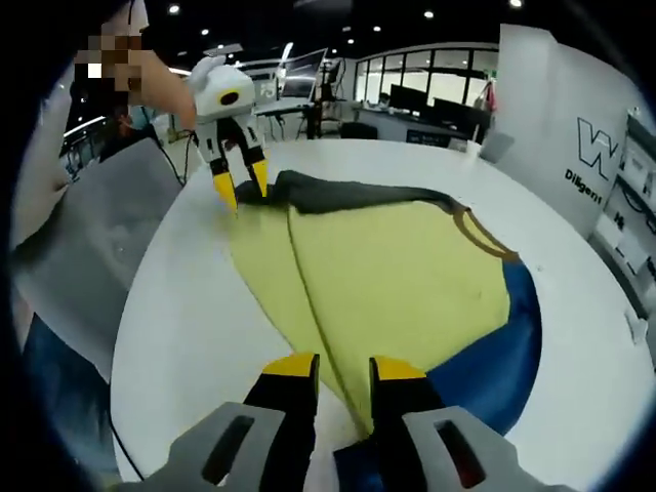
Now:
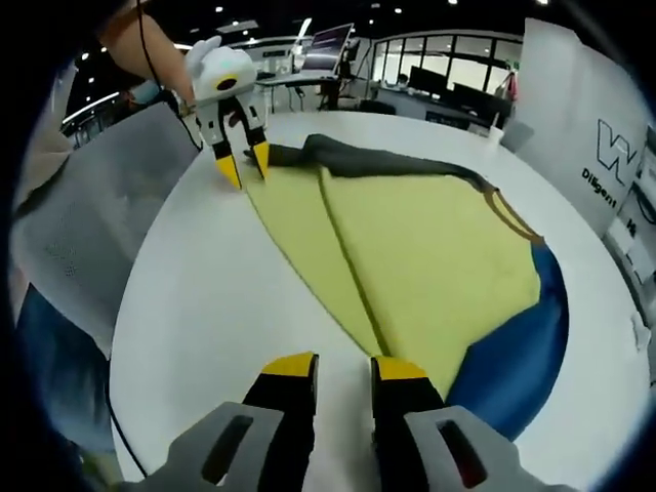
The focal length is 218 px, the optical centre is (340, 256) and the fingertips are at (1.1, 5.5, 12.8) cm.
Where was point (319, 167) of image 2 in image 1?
[288, 206]
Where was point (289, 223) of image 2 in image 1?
[258, 265]
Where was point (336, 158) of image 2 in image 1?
[305, 195]
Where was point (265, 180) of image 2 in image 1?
[240, 221]
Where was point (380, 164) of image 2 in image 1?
[349, 197]
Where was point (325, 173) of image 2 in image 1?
[293, 212]
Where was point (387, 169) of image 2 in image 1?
[356, 201]
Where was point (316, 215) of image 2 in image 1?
[283, 257]
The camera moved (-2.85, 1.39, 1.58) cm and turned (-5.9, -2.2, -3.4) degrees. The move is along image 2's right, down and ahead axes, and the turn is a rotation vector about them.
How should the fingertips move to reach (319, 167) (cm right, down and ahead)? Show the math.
In image 1: (288, 206)
Lens distortion: small
Corrected for the turn = (288, 206) rotated by (5.9, 2.2, 3.4) degrees = (299, 179)
Parallax in x = 299 - 319 = -20 px
Pixels from centre = 299 - 340 = -41 px
Depth = (focal length * move right - pixels from centre * move ahead) / parallax = (218 * (-2.85) - (-41) * 1.58) / (-20) = (-621.3 - (-64.78)) / (-20) = -556.52 / (-20) = 27.8 cm
Right of the camera ~ -2.9 cm
Down from the camera ~ -12.1 cm
Offset = (right, down, depth) - fingertips = (-2.9, -12.1, 27.8) - (1.1, 5.5, 12.8) = (-4.0, -17.6, 15.0) cm
Between the fingers? no
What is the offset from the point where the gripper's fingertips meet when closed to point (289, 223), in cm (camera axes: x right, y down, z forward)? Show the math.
In image 1: (258, 265)
Lens distortion: too large to triangulate
Depth ~ 21.0 cm
Right of the camera ~ -5.1 cm
Down from the camera ~ -3.2 cm
Offset = (right, down, depth) - fingertips = (-5.1, -3.2, 21.0) - (1.1, 5.5, 12.8) = (-6.2, -8.7, 8.2) cm
Between the fingers? no
